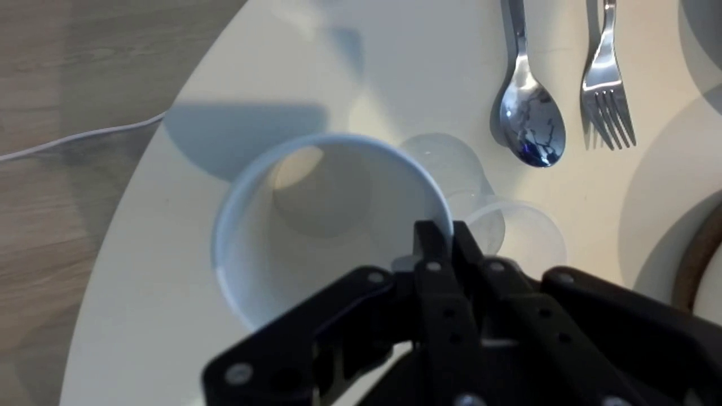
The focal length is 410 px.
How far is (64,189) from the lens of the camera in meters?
1.014

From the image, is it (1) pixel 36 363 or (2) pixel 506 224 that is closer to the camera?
(2) pixel 506 224

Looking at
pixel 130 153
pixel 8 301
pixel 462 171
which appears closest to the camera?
pixel 462 171

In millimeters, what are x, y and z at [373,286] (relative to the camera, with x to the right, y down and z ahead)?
(2, 23, 116)

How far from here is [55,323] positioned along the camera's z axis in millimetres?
1109

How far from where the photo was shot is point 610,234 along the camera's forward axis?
0.295 meters

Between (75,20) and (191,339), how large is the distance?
3.158 feet

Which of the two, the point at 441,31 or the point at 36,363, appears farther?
the point at 36,363

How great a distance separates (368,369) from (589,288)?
0.216ft

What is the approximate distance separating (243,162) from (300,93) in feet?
0.182

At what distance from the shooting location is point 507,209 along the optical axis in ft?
0.927

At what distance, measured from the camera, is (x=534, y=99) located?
0.253 meters

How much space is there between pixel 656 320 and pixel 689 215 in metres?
0.257

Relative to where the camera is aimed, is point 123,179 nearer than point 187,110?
No

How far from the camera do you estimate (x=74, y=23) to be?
91.8 centimetres

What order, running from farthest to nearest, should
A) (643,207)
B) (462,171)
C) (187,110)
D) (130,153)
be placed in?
(130,153) → (643,207) → (462,171) → (187,110)

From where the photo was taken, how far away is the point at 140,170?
0.251 m

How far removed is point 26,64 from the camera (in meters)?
0.926

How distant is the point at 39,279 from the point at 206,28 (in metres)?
0.777

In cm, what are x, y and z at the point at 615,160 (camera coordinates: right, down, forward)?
(17.1, -3.0, 28.3)

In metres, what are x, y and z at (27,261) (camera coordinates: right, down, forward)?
(-0.857, 0.147, 1.055)

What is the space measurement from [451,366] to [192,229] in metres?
0.224

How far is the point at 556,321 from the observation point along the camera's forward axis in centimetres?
9.5
